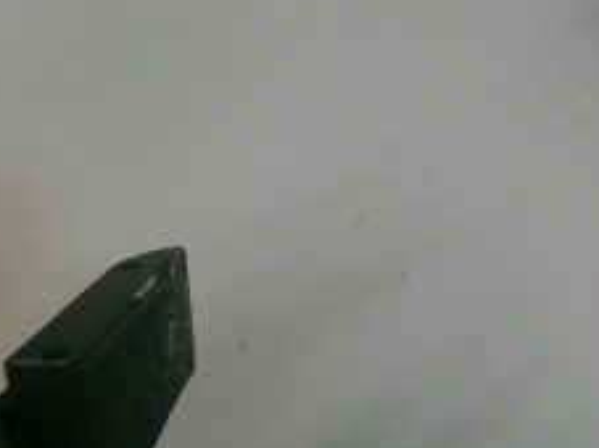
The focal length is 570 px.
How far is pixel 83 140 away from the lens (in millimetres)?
197

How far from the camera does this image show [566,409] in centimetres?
14.7

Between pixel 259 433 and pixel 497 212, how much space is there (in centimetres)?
10.4

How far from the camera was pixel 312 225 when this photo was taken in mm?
180

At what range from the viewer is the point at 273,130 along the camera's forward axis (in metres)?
0.20

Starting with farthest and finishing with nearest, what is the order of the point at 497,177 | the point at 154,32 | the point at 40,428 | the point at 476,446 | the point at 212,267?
the point at 154,32
the point at 497,177
the point at 212,267
the point at 476,446
the point at 40,428

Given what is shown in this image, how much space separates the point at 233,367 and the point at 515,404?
0.08 meters

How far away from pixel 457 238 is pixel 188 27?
0.450 ft

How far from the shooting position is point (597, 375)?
0.15 meters

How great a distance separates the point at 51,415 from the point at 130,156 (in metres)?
0.14

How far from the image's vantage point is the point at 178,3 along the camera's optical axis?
0.24m

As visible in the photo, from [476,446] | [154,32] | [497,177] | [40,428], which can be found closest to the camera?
[40,428]

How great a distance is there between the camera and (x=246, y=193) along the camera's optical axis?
7.34 inches

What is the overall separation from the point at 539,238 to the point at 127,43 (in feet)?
0.55

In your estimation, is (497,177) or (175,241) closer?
(175,241)

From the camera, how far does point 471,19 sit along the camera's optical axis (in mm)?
251

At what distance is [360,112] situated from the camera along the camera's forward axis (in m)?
0.21

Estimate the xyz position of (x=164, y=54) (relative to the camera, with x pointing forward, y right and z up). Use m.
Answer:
(0.225, -0.050, 0.064)

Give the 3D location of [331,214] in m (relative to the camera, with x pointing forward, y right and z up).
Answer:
(0.183, 0.010, 0.003)

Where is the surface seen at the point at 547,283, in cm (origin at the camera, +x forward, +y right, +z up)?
(17.0, 7.7, -1.8)

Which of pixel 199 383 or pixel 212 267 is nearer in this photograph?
pixel 199 383

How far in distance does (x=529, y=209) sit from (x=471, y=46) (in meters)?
0.09

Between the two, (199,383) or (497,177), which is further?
(497,177)
